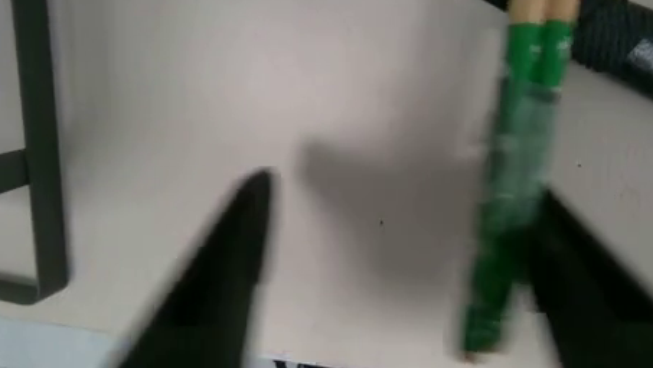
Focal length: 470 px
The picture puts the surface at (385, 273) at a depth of 14.9 centimeters.
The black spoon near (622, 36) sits 10.4 centimeters from the camera.
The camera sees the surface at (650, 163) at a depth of 12.2 centimeters.
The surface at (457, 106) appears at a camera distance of 13.3 centimeters.
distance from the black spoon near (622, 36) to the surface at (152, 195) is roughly 14.8 centimeters
